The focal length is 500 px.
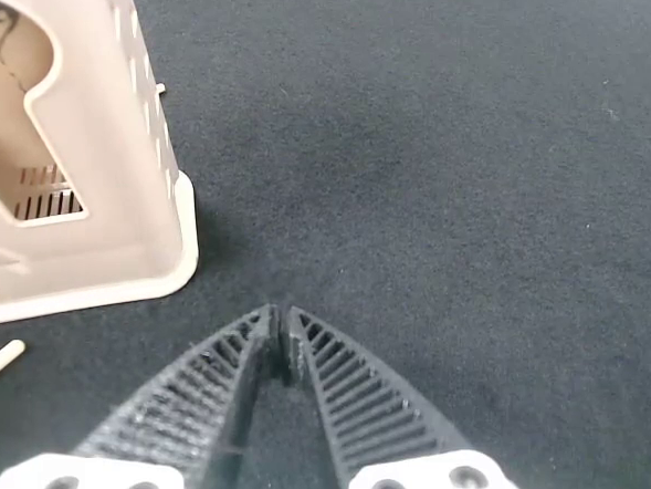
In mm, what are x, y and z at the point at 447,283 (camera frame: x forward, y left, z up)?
(214, -51, -16)

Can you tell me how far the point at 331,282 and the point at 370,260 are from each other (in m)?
0.021

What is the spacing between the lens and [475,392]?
0.623 ft

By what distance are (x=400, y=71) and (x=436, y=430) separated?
0.239 meters

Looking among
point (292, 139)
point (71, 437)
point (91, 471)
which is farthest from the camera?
point (292, 139)

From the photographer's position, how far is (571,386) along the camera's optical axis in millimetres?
193

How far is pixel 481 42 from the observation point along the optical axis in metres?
0.305

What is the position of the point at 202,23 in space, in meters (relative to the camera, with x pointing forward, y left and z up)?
(0.308, 0.076, 0.137)

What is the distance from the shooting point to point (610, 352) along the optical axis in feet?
0.660

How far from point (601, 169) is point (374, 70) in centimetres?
13.1

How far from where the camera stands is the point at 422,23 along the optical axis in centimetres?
31.4

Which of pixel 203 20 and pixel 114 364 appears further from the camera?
pixel 203 20

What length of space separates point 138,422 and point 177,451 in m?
0.011

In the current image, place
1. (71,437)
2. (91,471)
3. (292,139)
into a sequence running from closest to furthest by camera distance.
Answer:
(91,471)
(71,437)
(292,139)

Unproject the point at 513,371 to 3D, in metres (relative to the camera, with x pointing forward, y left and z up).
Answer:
(0.195, -0.071, -0.048)

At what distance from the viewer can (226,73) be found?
0.932ft

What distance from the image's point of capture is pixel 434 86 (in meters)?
0.283

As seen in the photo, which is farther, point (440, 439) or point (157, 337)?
point (157, 337)

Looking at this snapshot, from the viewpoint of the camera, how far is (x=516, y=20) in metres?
0.318

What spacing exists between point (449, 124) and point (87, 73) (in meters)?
0.189

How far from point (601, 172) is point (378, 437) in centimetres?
21.6

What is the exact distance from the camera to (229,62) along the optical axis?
0.948ft
